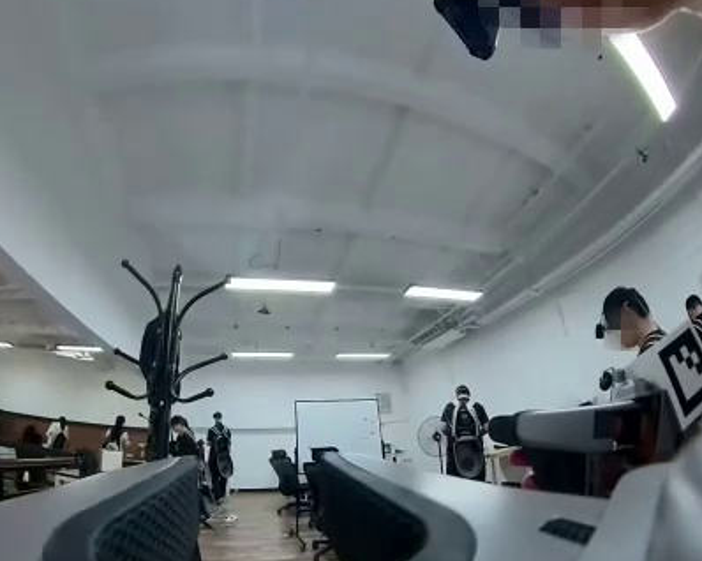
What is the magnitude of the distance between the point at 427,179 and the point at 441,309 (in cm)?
262.5

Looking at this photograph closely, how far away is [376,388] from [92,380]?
5873 mm

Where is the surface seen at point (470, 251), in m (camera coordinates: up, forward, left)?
(0.440, 3.994, -1.725)

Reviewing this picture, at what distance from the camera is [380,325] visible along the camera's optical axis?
17.206 feet

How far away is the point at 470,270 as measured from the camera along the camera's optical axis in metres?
4.342

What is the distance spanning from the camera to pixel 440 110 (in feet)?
7.405

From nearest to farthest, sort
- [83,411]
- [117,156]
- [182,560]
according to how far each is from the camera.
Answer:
[182,560], [117,156], [83,411]

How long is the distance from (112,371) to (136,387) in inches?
24.57

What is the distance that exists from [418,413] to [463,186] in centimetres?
440.5

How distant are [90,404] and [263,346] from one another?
367.8cm

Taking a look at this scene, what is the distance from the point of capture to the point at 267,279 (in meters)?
2.393

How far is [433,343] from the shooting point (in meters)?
5.212

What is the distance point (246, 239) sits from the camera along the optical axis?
9.605 ft

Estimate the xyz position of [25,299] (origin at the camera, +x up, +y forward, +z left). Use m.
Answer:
(-0.033, 2.071, 4.733)

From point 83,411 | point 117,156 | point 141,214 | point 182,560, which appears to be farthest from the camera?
point 83,411

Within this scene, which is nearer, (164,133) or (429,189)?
(164,133)

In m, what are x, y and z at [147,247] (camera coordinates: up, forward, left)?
(0.481, 2.546, 2.336)

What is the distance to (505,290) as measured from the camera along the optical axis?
4116 millimetres

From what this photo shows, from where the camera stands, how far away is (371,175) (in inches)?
107.92

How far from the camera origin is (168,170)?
2.043 m

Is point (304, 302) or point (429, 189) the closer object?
point (429, 189)

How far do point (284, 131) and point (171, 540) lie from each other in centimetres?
257.0
